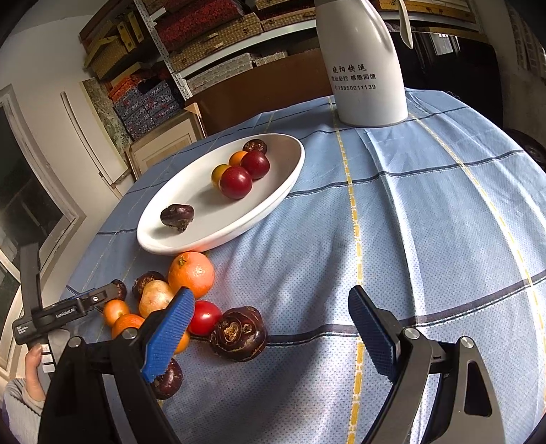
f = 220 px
Report the point-to-point distance between the surface at (383, 402) and the worktop at pixel (431, 215). Give it in inches.
approximately 6.2 in
Report the point-to-point distance between the surface at (207, 343) and the surface at (120, 269). Give it in inches.
approximately 9.3 in
Report the point-to-point distance between the surface at (149, 73) and the surface at (114, 92). Give it in inches.
approximately 11.9 in
Report the point-to-point distance between the surface at (166, 150) and the surface at (379, 58). Give it in inches.
approximately 50.7 in
Report the depth difference of the surface at (166, 150) with respect to the worktop at pixel (431, 215). Give it in inches.
approximately 41.1 in
What distance is the surface at (120, 269) from the camera at in inches?
approximately 11.3 in
Which of the surface at (379, 58) or the surface at (383, 402) is the shorter distance from the camera?
the surface at (383, 402)
depth of the surface at (207, 343)
Give it in inches.
approximately 6.0 in
